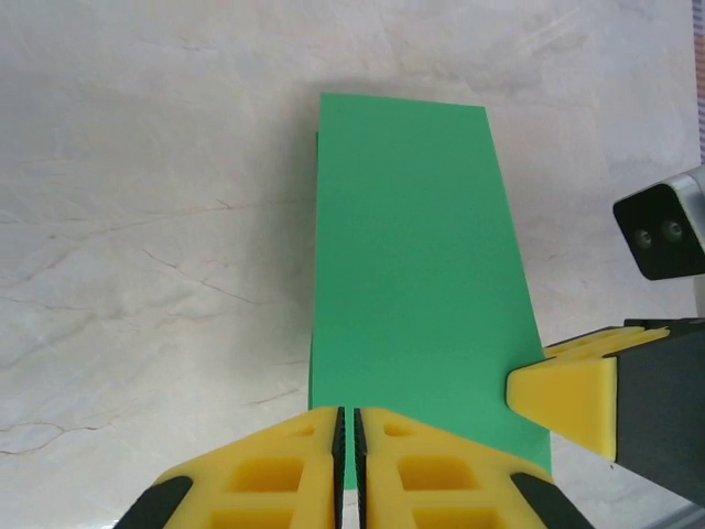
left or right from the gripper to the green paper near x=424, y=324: right
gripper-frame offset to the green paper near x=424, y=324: right 31 mm, down 25 mm and forward 78 mm
